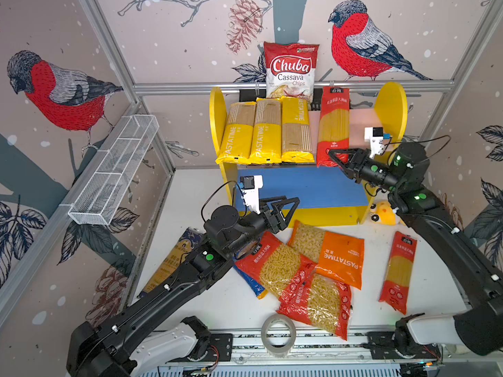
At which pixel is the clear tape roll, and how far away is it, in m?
(282, 317), 0.764 m
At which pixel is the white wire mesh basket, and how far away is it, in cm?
(128, 149), 87.0 cm
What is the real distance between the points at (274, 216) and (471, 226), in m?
0.759
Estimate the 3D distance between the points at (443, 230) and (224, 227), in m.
0.430
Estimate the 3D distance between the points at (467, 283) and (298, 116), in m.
0.580
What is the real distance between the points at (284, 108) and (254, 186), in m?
0.353
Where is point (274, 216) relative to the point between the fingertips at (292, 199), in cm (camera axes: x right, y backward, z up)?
-4.6, 7.4, -3.5
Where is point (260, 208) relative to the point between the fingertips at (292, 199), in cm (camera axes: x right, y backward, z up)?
-8.0, 5.9, -1.8
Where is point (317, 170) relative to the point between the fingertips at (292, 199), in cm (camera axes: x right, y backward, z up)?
6.7, -1.3, 7.6
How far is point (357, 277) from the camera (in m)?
0.872
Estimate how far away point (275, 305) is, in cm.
81.9
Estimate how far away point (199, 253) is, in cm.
53.8
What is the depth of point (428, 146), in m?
1.147
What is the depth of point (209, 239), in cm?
54.2
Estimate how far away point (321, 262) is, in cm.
88.3
